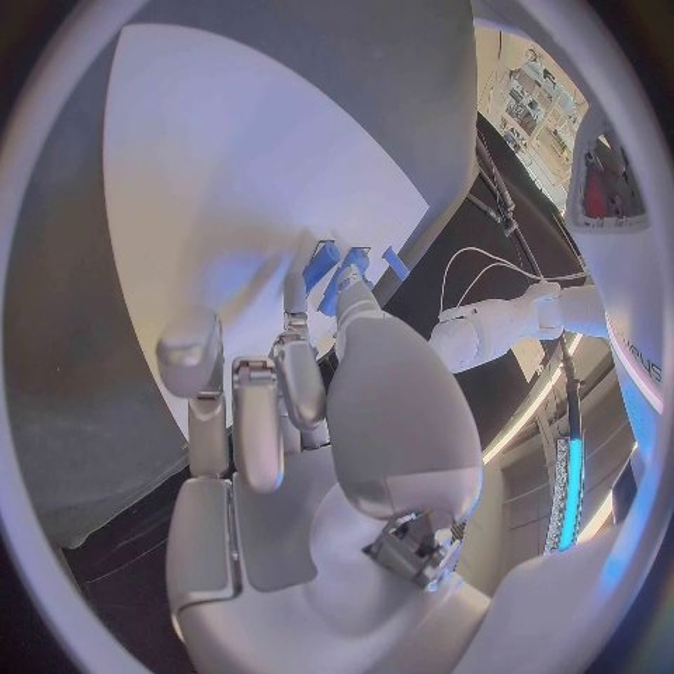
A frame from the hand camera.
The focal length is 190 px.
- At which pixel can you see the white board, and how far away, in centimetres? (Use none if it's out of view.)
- (225, 184), 6.4 cm
